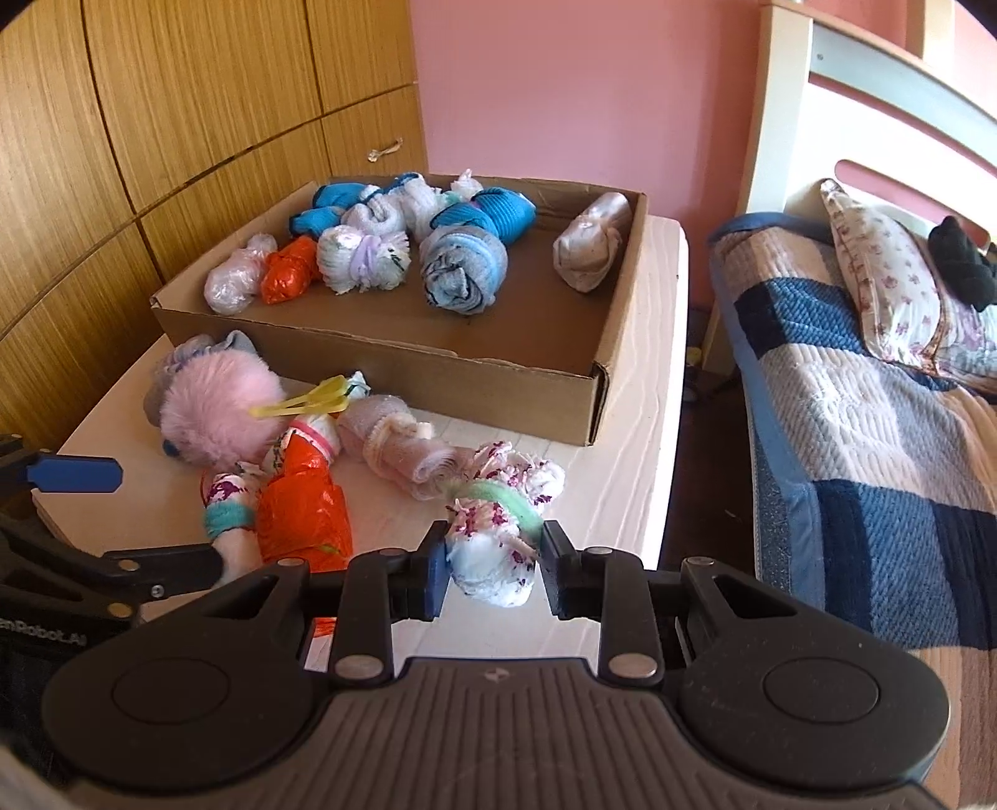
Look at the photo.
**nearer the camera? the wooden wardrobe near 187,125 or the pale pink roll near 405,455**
the pale pink roll

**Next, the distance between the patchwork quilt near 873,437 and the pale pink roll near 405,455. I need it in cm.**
~47.1 cm

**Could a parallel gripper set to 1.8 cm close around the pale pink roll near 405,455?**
no

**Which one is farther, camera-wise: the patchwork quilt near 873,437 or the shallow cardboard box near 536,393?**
the patchwork quilt

